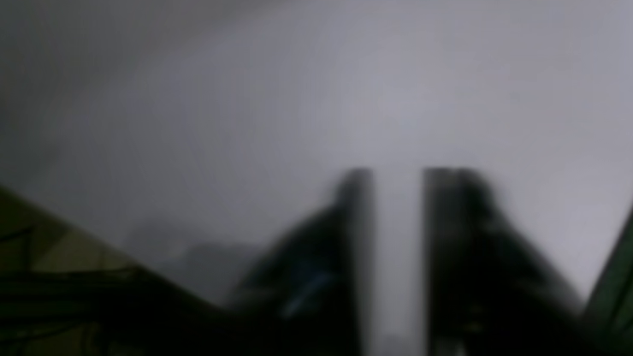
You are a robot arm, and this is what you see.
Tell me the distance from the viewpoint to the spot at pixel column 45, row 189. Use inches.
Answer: 9.6
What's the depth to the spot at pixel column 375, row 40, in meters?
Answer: 0.249
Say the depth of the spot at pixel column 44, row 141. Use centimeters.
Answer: 25.1
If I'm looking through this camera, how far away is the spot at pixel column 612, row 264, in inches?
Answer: 8.0
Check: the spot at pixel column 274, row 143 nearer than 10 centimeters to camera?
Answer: No
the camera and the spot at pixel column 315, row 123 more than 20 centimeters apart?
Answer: Yes
